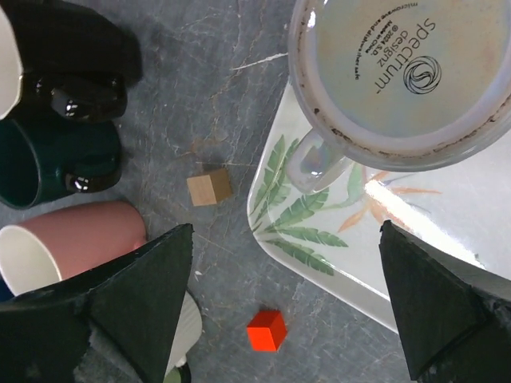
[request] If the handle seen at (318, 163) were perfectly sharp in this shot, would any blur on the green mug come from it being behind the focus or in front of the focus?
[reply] behind the focus
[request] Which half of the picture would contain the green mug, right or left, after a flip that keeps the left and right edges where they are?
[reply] left
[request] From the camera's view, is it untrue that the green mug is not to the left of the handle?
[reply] yes
